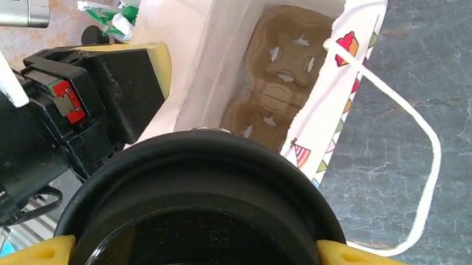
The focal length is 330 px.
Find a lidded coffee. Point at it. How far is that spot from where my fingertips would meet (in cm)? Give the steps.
Where the fingertips would meet: at (204, 257), depth ~ 9.3 cm
Lidded coffee: at (199, 220), depth ~ 8.2 cm
Ahead = object depth - fingertip depth = 8.2 - 9.3 = -1.1 cm
Right of the fingertips ~ -0.1 cm
Down from the fingertips ~ -1.3 cm
Distance = sqrt(ahead**2 + right**2 + down**2) = sqrt((-1.1)**2 + (-0.1)**2 + (-1.3)**2) = 1.7 cm
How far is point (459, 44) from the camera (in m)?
0.39
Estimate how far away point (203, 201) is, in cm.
7.6
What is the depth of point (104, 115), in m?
0.18
